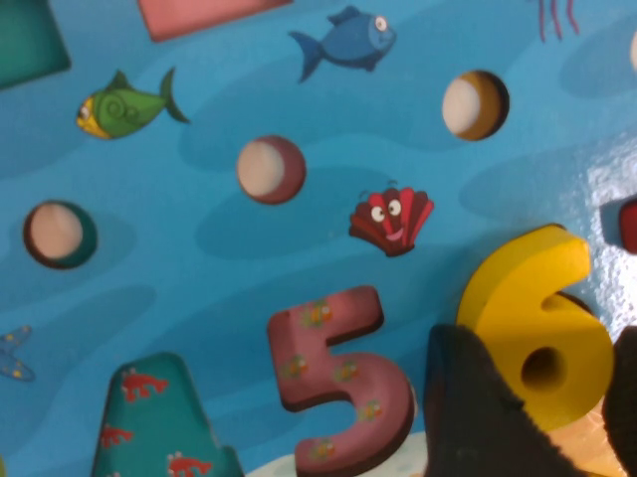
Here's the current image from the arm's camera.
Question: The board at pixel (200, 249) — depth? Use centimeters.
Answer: Roughly 11.2 cm

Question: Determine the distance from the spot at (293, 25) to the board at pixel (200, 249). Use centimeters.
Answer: Roughly 4.3 cm

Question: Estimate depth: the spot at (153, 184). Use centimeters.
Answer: Roughly 10.8 cm

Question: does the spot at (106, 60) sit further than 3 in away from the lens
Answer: Yes

